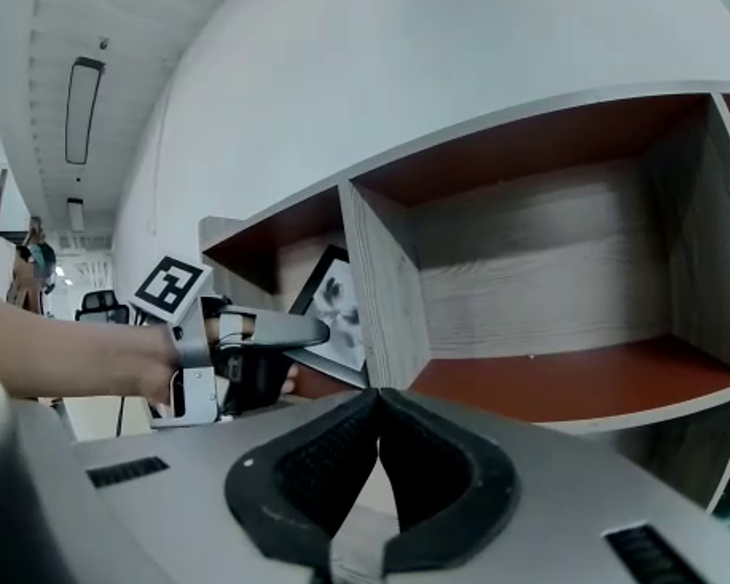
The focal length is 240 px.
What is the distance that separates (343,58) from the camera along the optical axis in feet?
1.08

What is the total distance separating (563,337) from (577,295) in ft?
0.16

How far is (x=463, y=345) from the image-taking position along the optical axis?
286mm

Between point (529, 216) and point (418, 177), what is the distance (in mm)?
137

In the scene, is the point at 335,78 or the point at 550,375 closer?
the point at 550,375

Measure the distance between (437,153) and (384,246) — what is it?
0.10 m

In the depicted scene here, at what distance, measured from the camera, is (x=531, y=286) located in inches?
9.28

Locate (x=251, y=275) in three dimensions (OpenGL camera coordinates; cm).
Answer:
(-21.6, 2.9, -43.4)

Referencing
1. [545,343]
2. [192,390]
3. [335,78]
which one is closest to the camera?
[192,390]

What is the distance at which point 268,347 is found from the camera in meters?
0.22

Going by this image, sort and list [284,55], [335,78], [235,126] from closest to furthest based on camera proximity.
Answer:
[335,78], [284,55], [235,126]

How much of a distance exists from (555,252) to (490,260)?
2.93 inches

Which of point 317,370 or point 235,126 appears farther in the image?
point 235,126

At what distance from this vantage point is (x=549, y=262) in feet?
0.73

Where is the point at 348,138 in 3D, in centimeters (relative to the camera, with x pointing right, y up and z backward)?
(-2.9, 24.8, -34.3)

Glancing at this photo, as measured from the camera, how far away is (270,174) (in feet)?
1.48

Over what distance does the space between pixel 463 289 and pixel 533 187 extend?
0.478 feet

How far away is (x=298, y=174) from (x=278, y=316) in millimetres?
300

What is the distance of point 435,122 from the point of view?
0.27 m

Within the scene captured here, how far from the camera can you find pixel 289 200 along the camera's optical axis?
0.24 meters

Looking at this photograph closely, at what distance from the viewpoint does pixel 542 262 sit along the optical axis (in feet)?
0.74

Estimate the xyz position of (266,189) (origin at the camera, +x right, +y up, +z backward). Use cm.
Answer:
(-20.9, 21.3, -46.0)

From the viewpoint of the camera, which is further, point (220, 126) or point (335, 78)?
point (220, 126)
